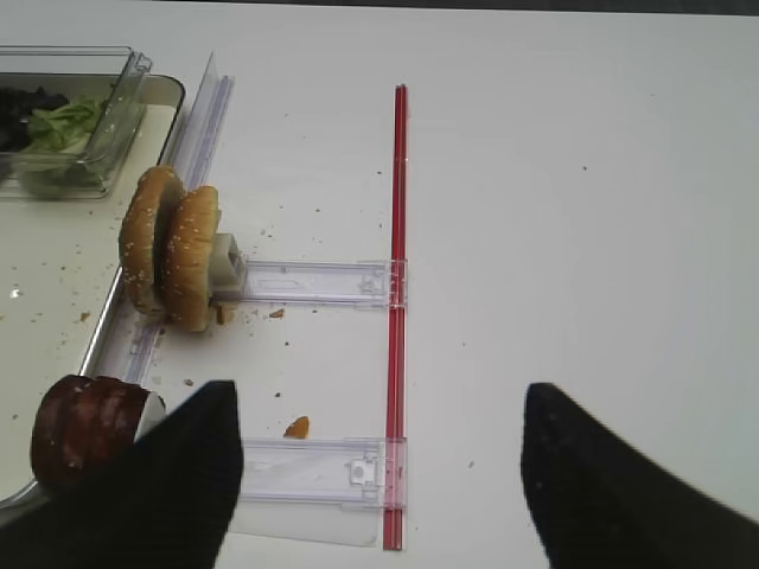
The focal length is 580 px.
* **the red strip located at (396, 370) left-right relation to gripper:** right
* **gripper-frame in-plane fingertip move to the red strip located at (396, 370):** 1.0 cm right, 12.5 cm down
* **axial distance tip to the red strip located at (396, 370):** 22.3 cm
